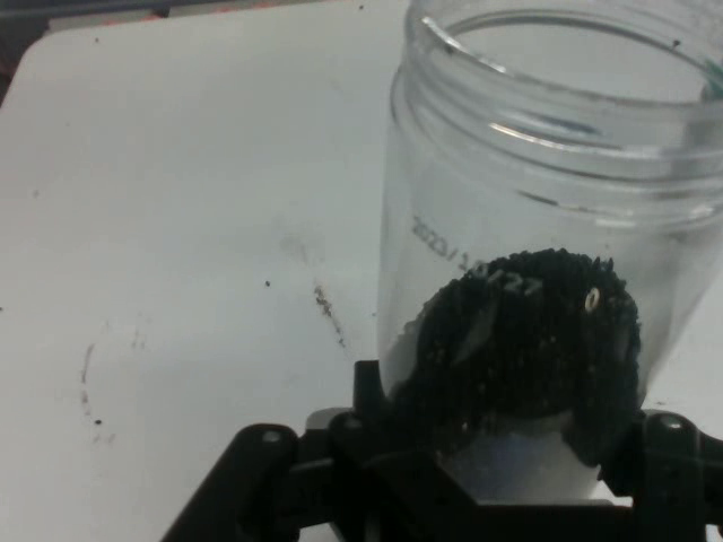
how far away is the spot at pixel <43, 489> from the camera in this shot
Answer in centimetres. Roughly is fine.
The camera is 29 centimetres from the spot at pixel <43, 489>.
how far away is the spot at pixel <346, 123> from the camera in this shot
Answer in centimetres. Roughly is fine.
The camera is 42 centimetres from the spot at pixel <346, 123>.
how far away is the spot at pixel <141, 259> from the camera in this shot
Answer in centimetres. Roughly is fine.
The camera is 37 centimetres from the spot at pixel <141, 259>.
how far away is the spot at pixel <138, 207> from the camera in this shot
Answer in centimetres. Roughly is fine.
The camera is 39 centimetres from the spot at pixel <138, 207>.
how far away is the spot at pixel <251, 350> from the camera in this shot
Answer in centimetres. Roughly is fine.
The camera is 32 centimetres from the spot at pixel <251, 350>.
